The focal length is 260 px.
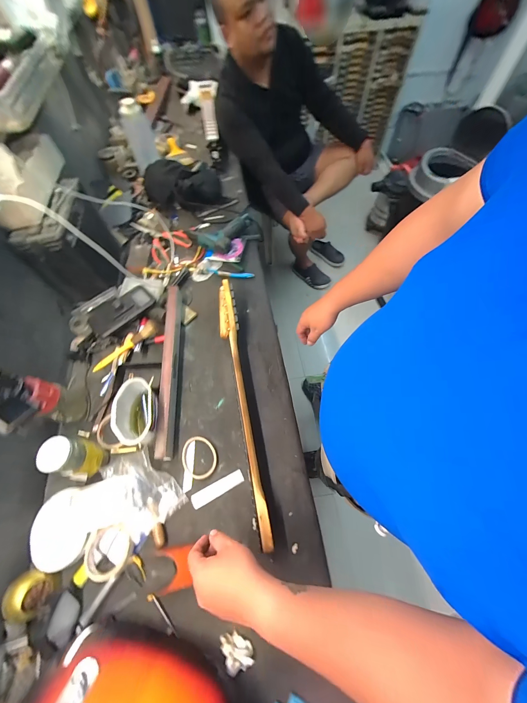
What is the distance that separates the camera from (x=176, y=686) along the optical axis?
396 mm

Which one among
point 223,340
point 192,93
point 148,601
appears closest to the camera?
point 148,601

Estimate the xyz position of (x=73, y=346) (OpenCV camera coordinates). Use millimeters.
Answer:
(-540, -14, 728)

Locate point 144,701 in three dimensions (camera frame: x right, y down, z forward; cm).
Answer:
(-17.6, 51.8, 38.0)

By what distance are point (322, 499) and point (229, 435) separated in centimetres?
80.9

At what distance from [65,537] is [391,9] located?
2926 mm

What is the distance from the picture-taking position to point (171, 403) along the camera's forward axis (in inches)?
25.52

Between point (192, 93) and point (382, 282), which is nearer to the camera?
point (382, 282)

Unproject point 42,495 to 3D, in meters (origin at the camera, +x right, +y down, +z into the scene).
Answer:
(-0.484, 0.316, 0.564)

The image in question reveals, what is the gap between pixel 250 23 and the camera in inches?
33.85

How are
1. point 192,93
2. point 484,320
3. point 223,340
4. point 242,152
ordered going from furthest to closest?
1. point 192,93
2. point 242,152
3. point 223,340
4. point 484,320

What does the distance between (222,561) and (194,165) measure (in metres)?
1.229

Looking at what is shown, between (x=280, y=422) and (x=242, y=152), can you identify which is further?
(x=242, y=152)

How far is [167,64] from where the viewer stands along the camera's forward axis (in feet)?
5.107

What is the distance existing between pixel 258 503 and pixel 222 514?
3.90 inches

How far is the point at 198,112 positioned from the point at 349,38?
1189 mm

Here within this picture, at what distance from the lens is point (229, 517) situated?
55.5cm

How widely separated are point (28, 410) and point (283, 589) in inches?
14.08

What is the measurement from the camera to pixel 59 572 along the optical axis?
0.496m

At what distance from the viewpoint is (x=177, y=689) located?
394 millimetres

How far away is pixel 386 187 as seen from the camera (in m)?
1.762

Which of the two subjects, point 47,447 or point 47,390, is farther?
point 47,390

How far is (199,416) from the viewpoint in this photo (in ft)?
2.142
